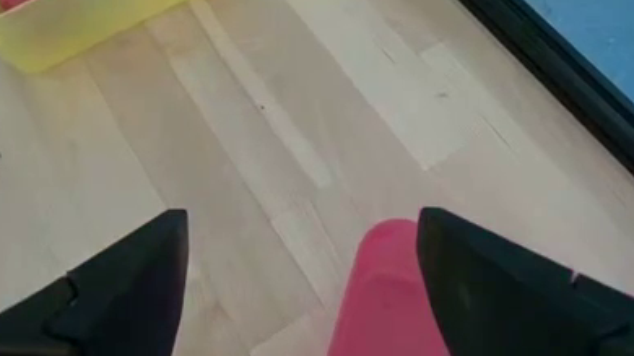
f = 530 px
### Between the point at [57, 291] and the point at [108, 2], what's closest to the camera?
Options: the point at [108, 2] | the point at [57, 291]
the point at [57, 291]

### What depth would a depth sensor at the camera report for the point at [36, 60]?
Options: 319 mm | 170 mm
319 mm

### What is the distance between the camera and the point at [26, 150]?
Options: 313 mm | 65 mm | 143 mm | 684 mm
313 mm

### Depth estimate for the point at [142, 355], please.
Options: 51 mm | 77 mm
77 mm

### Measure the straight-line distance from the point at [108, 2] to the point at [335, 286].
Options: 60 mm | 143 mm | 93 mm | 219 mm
219 mm

